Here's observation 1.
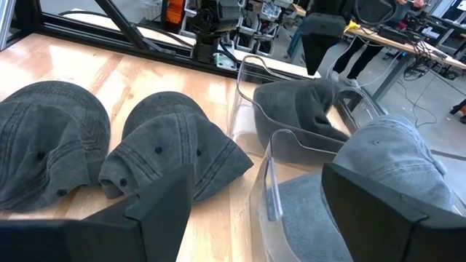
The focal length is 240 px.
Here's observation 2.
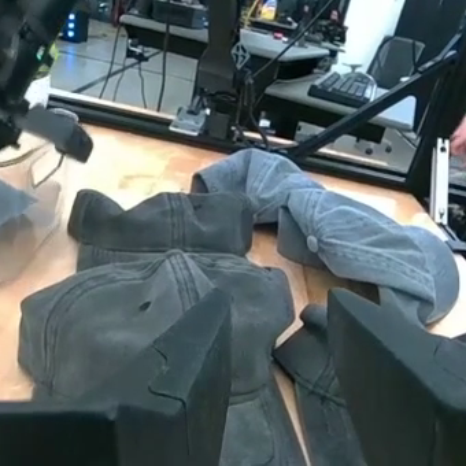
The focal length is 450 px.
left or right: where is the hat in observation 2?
Right.
